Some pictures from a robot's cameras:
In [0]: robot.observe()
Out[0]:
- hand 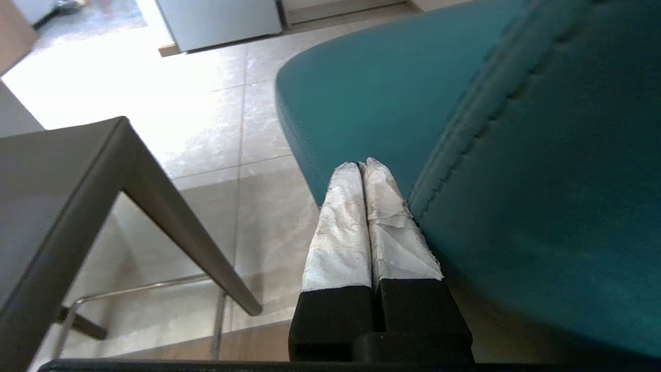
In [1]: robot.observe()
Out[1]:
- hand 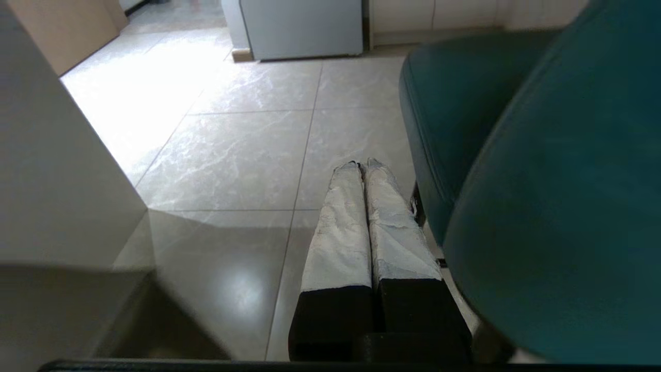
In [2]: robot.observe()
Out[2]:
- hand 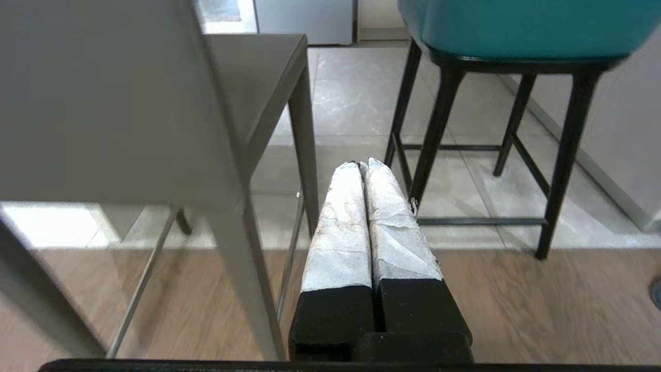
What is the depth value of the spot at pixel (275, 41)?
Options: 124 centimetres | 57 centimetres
57 centimetres
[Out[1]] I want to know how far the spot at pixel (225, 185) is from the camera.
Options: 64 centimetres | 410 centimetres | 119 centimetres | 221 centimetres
119 centimetres
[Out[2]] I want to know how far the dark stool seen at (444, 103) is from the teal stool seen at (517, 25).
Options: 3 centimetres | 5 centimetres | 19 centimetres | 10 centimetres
19 centimetres
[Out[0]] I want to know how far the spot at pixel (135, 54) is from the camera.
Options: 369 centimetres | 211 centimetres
211 centimetres
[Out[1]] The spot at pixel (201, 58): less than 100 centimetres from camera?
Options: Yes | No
No
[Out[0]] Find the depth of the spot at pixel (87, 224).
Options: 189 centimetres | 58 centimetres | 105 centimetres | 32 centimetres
32 centimetres
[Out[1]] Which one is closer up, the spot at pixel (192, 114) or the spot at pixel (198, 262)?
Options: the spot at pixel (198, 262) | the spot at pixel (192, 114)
the spot at pixel (198, 262)
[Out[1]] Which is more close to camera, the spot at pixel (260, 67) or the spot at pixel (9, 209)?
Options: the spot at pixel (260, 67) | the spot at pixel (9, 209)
the spot at pixel (9, 209)
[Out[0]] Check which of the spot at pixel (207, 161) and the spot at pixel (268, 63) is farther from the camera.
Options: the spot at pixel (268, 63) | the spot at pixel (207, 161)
the spot at pixel (268, 63)
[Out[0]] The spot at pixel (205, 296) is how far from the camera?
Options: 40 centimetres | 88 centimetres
88 centimetres
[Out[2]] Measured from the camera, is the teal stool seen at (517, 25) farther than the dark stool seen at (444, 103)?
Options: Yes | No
No
